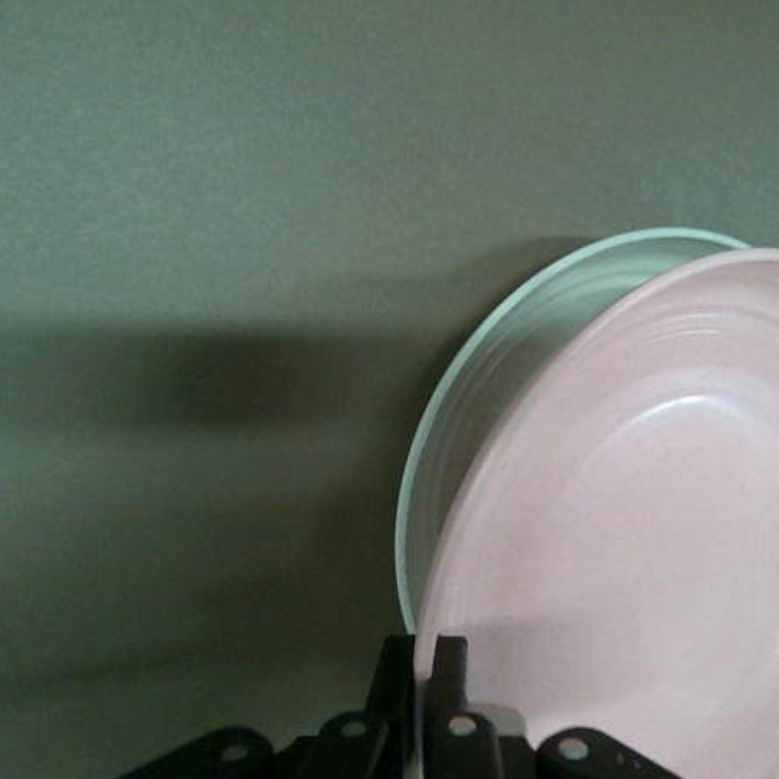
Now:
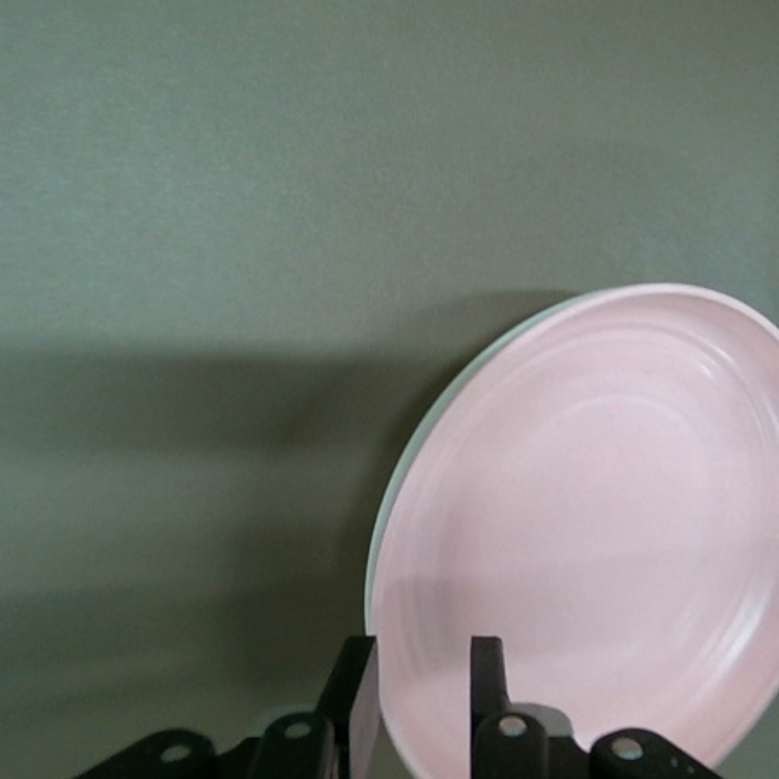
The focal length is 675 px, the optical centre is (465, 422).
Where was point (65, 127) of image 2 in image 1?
[91, 69]
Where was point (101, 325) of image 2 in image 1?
[136, 275]
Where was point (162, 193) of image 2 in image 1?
[192, 138]
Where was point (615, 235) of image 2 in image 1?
[644, 176]
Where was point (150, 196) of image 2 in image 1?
[180, 141]
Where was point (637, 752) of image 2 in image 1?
on the gripper
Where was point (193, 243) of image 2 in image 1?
[225, 190]
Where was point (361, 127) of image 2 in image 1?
[390, 67]
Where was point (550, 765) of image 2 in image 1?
on the gripper
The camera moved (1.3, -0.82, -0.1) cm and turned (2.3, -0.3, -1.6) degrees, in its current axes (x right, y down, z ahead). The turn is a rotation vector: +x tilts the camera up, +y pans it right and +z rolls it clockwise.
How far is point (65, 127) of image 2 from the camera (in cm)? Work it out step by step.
Match in image 1: (91, 69)
Lens distortion: small
With the camera's turn undone = (91, 69) rotated by (-2.3, 0.3, 1.6) degrees = (112, 94)
Shift in x = 112 - 65 = 47 px
Pixels from centre = 112 - 465 = -353 px
Depth = (focal length * move right - pixels from centre * move ahead) / shift = (675 * 1.3 - (-353) * (-0.1)) / 47 = (877.5 - 35.3) / 47 = 842.2 / 47 = 17.9 cm
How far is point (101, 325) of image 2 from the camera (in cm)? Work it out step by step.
Match in image 1: (136, 275)
Lens distortion: small
With the camera's turn undone = (136, 275) rotated by (-2.3, 0.3, 1.6) degrees = (147, 295)
Shift in x = 147 - 101 = 46 px
Pixels from centre = 147 - 465 = -318 px
Depth = (focal length * move right - pixels from centre * move ahead) / shift = (675 * 1.3 - (-318) * (-0.1)) / 46 = (877.5 - 31.8) / 46 = 845.7 / 46 = 18.4 cm
